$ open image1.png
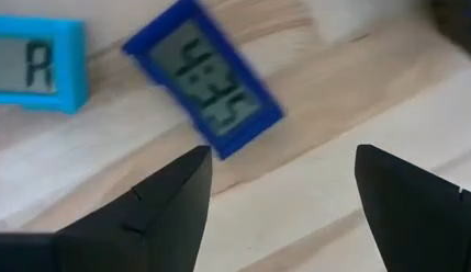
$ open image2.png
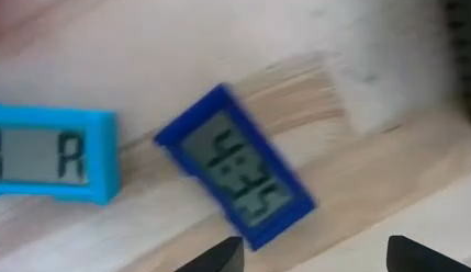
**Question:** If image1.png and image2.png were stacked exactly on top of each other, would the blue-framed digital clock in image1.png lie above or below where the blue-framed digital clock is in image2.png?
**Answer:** above

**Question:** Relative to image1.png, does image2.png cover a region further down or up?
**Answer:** up

